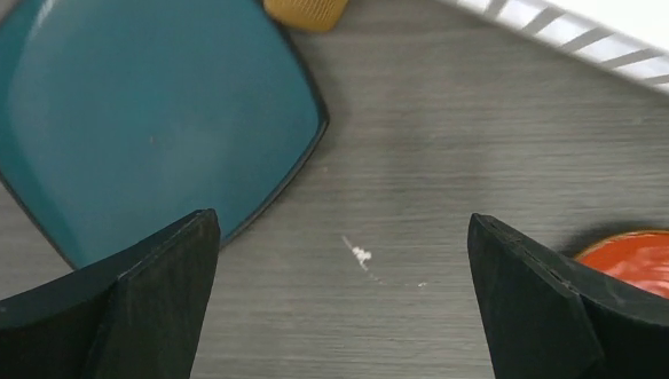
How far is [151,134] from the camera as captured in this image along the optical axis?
11.28 inches

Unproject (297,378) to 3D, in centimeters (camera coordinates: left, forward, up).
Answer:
(2.2, 29.9, -11.2)

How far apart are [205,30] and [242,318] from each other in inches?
6.67

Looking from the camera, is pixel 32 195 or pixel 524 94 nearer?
pixel 524 94

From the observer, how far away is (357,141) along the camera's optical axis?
0.923ft

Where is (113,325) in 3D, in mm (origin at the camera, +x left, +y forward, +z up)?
(38, 87, -23)

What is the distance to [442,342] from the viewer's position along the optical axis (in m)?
0.283

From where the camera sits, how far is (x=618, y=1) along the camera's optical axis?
0.459 ft

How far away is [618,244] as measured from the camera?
0.811 feet

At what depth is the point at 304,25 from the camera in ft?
0.842

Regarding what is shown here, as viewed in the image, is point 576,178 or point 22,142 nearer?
point 576,178

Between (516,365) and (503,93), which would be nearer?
(516,365)

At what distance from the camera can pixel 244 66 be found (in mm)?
273

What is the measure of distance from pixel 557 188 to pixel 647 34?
0.137 meters

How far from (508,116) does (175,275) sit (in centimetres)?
20.8

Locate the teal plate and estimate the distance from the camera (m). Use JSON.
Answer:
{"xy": [139, 73], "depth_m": 0.285}

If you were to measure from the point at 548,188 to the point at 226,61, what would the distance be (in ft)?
0.627

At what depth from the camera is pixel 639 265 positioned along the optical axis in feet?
0.809
